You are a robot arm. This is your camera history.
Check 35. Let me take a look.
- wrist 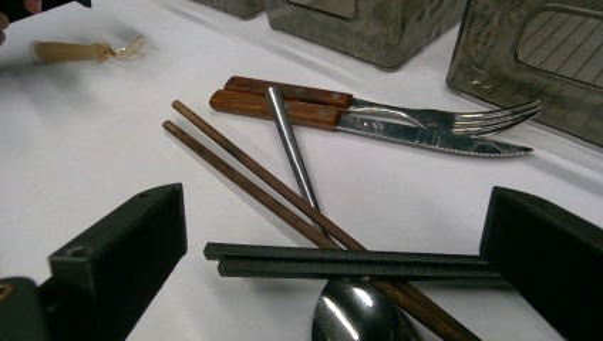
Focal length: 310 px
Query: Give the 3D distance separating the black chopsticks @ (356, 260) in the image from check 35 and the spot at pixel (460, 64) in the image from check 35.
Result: About 6 inches.
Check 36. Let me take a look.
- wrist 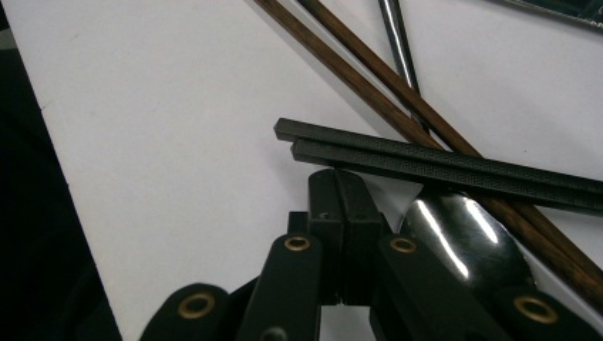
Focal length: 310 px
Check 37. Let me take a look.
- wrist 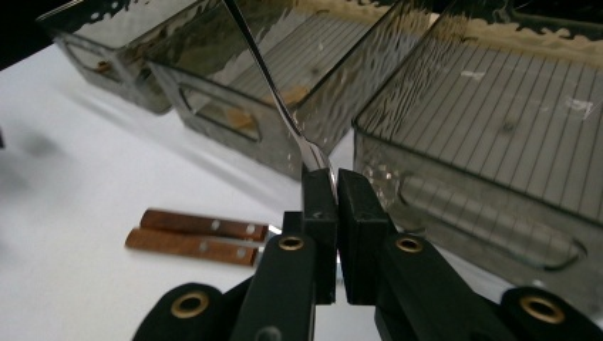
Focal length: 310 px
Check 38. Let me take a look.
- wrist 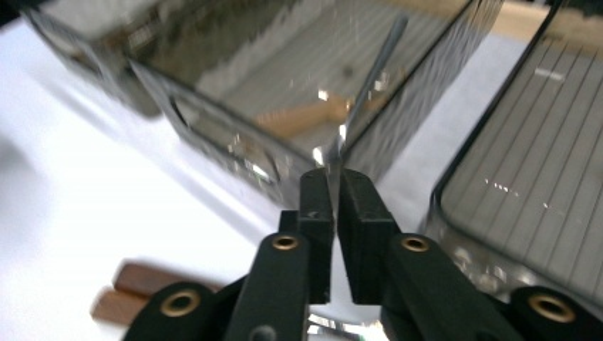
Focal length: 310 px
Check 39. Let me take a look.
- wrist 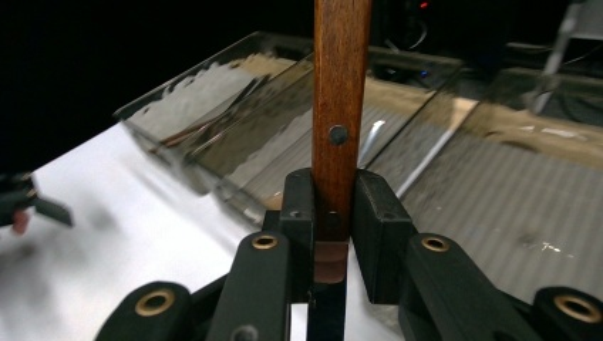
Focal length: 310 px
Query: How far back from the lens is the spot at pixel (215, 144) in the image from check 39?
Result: Depth: 13 inches.
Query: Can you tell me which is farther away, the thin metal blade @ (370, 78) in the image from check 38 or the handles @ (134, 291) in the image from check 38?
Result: The thin metal blade sits farther back.
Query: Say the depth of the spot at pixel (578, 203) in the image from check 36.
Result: 4 inches, roughly.
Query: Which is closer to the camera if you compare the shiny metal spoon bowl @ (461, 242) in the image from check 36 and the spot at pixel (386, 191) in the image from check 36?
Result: Looks like the shiny metal spoon bowl @ (461, 242) in the image from check 36.
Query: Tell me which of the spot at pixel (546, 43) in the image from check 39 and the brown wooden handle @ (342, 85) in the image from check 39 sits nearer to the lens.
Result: The nearer one is the brown wooden handle @ (342, 85) in the image from check 39.
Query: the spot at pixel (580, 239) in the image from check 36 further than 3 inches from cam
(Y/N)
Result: Y
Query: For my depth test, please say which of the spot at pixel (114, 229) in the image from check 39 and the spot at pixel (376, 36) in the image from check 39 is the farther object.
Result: The spot at pixel (376, 36) in the image from check 39 is more distant.
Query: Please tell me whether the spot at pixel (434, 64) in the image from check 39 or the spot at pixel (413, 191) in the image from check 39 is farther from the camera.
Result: The spot at pixel (434, 64) in the image from check 39, I'd say.
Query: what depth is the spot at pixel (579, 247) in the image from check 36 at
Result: Somewhere near 4 inches.
